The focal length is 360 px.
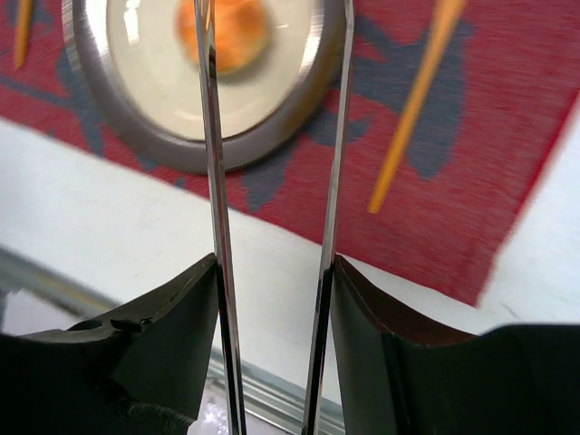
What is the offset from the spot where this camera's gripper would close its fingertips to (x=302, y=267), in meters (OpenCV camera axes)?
(0.017, 0.022, 0.156)

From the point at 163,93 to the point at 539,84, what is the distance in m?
0.275

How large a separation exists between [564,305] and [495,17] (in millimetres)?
210

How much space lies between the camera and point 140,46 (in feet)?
0.941

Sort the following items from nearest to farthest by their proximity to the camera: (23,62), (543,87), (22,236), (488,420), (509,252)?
(488,420) → (543,87) → (509,252) → (23,62) → (22,236)

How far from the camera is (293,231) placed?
0.295m

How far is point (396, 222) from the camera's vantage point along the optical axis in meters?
0.272

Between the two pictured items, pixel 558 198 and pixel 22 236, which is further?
pixel 22 236

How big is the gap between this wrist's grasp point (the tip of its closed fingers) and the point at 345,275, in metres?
0.041

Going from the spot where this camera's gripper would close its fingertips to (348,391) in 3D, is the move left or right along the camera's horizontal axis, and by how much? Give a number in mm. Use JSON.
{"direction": "right", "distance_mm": 23}

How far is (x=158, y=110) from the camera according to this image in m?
0.292

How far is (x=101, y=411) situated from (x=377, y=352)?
50 millimetres

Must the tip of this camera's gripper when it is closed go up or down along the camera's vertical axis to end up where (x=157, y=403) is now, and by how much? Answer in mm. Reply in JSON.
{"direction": "down", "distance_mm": 23}

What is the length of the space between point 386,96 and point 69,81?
28.1 centimetres

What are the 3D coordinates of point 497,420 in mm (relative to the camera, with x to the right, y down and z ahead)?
(21, 20, 36)

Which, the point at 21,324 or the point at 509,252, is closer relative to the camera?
the point at 509,252

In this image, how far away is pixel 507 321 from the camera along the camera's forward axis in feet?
0.891

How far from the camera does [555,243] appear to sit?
0.831 feet

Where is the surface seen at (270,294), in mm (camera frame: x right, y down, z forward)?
(-18, 64, 318)

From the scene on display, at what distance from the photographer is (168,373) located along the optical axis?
8.4cm

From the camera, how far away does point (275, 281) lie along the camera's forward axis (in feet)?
1.030

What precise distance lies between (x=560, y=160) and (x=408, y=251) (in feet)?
0.393

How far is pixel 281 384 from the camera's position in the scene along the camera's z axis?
0.334m

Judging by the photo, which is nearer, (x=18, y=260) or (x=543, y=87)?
(x=543, y=87)

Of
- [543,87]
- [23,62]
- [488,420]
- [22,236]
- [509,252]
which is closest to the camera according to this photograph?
[488,420]

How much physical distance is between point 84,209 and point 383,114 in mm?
297

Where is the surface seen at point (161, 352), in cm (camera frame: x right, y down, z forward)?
(-2.9, 2.9, 8.0)
